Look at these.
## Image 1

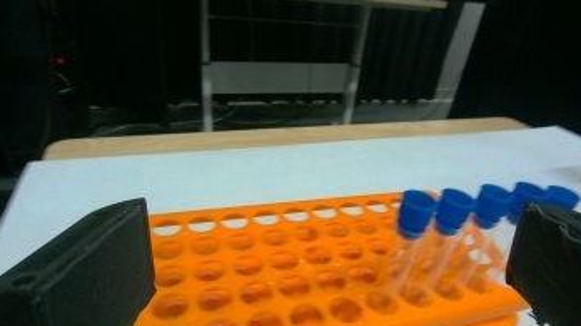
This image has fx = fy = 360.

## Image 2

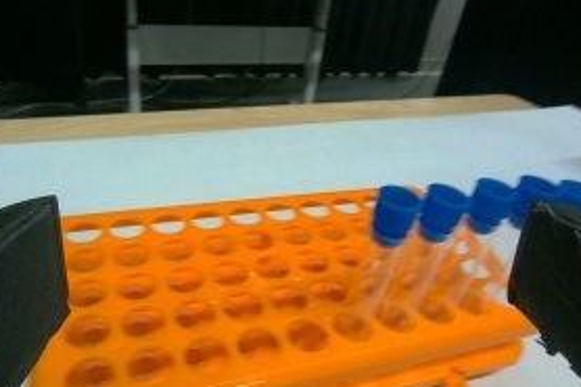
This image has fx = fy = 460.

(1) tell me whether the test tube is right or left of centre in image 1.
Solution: right
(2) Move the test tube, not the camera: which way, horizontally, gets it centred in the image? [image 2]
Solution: left
